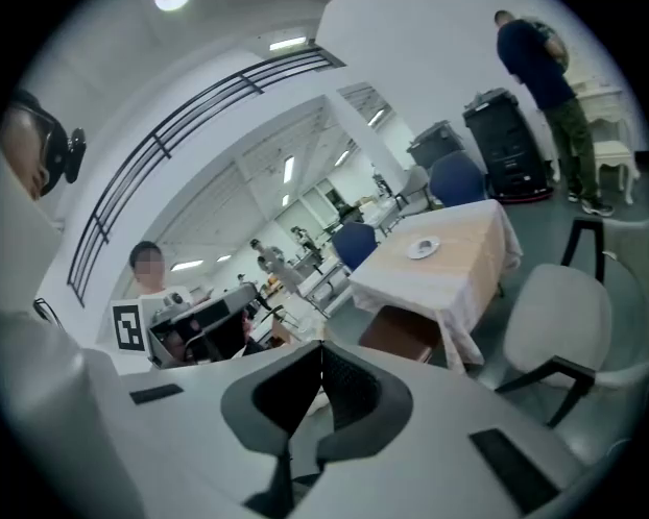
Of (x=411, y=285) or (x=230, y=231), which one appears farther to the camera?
(x=230, y=231)

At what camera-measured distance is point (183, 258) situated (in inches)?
116.14

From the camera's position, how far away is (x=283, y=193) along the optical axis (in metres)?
5.06

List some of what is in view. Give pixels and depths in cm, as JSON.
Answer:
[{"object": "tablecloth", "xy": [454, 262], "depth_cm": 45.3}, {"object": "brown seat", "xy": [401, 334], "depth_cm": 64.5}]

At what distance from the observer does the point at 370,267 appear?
2.792 feet

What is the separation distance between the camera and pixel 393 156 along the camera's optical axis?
6.350 ft

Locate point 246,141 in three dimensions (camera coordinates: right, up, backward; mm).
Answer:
(-945, 1465, -1562)

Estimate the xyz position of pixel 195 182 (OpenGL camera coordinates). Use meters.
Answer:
(-1.525, 0.928, -1.458)

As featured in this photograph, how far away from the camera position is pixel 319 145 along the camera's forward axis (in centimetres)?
388.6

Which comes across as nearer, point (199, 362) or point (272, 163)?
point (199, 362)

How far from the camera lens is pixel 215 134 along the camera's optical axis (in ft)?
4.32

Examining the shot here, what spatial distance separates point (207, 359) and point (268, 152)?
3.35 m

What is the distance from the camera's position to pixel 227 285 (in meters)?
5.26

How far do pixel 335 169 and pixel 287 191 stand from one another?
1.94m

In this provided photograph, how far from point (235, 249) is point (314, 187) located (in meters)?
3.61

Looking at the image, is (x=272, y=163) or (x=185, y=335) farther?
(x=272, y=163)

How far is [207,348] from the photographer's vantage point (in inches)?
6.19

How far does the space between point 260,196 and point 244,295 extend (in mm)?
4416
